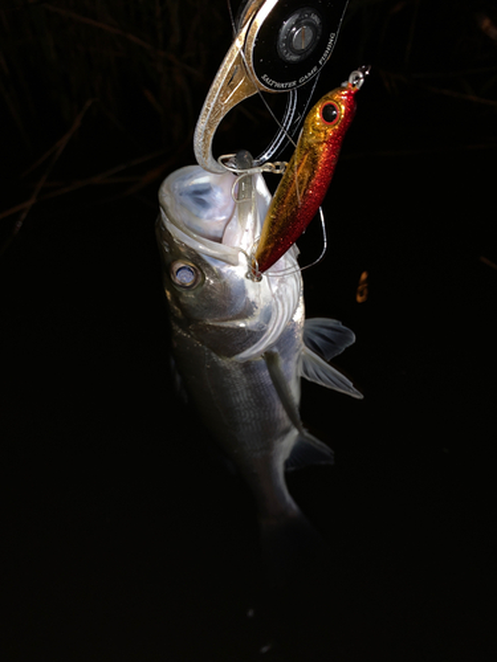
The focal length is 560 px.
(1) For a 5 cm opening, is the silver fish narrow enough?
Solution: no
(2) If you measured the fishing lure near column 308, row 174 with a tape, what would you get along its longest side? (in centimetres)
Solution: 9.3 cm
(3) The fishing lure near column 308, row 174: how wide? (in centimetres)
Solution: 1.8 cm
(4) Do you think the fishing lure near column 308, row 174 or the silver fish is closer to the camera?
Solution: the fishing lure
